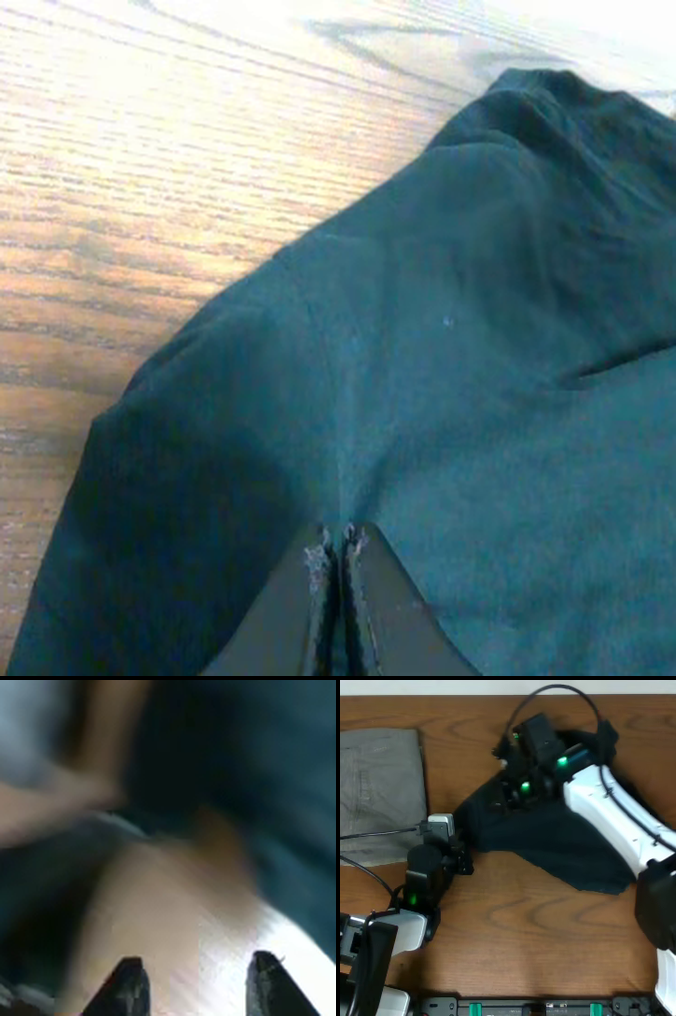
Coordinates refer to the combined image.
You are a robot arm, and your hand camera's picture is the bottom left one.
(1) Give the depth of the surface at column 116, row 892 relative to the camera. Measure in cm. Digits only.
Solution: 29.1
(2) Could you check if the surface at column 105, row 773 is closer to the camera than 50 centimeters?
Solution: Yes.
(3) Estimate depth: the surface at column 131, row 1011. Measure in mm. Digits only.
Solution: 81
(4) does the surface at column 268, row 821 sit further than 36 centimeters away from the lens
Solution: No.
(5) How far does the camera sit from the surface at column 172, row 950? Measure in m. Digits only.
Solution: 0.275
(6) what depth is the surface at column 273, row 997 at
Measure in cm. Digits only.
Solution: 8.1
